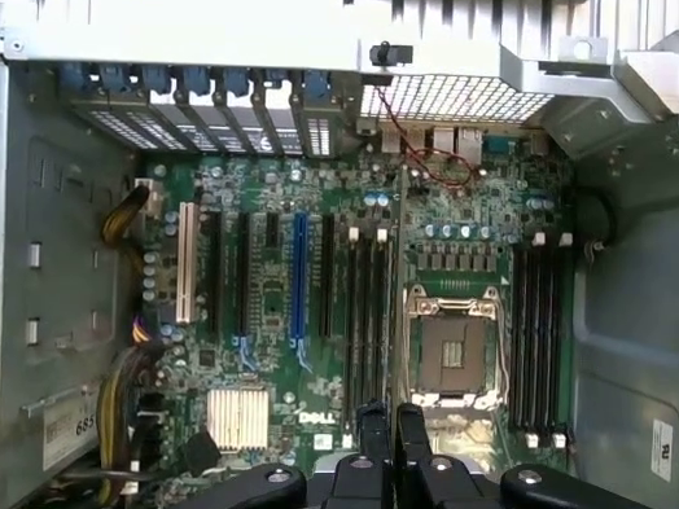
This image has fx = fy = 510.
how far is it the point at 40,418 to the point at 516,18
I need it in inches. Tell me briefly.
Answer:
Just about 16.9 inches.
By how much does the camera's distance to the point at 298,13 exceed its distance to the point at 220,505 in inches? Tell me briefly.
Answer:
Around 12.5 inches, I think.
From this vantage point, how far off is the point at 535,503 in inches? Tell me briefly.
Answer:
3.7 inches or so.
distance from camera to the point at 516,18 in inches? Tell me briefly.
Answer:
16.2 inches from the camera.
